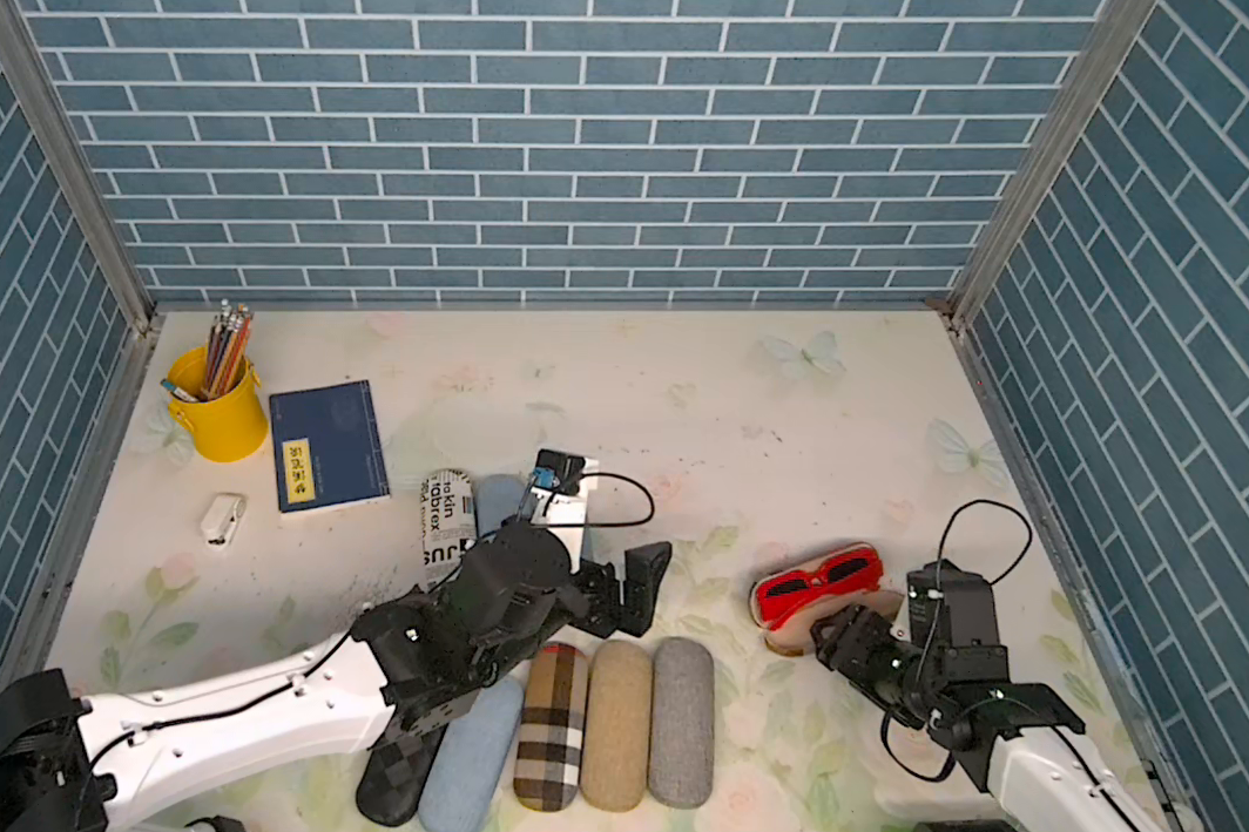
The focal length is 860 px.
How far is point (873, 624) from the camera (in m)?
0.793
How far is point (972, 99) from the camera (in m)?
1.015
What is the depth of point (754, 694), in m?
0.887
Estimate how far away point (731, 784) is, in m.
0.829
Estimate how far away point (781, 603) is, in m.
0.914
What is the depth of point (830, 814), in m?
0.815
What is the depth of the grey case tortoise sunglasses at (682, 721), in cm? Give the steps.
Endpoints: (682, 637), (682, 805)
True span ≈ 15.7 cm
Span in pixels = 805 - 637 = 168 px
Depth = focal length × true span / span in pixels = 860 × 15.7 / 168 = 80.4 cm
